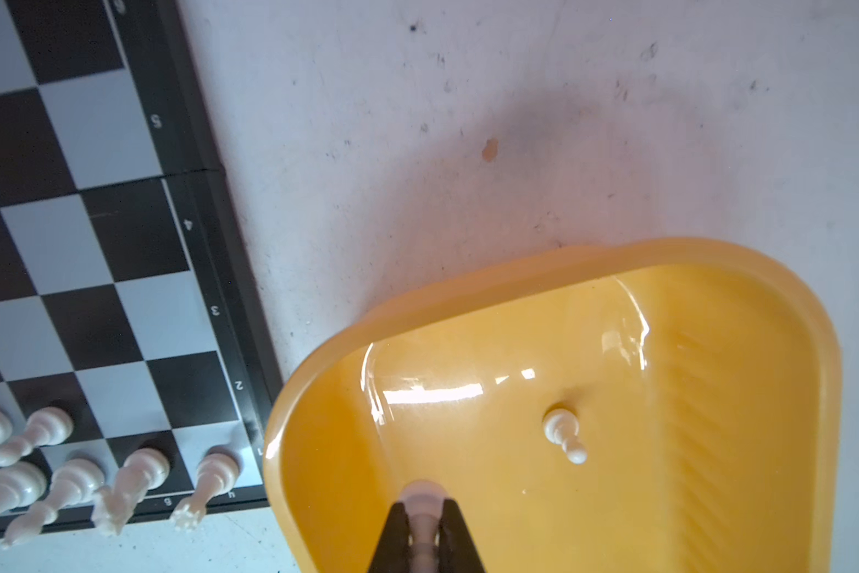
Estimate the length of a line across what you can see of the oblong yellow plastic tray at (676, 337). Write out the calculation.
Real size ≈ 16.1 cm
Edges: (265, 440), (837, 440)
Apparent size = 837 − 265 = 572 px
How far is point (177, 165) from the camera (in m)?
0.132
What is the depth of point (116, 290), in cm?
14.6
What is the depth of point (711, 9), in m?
0.128
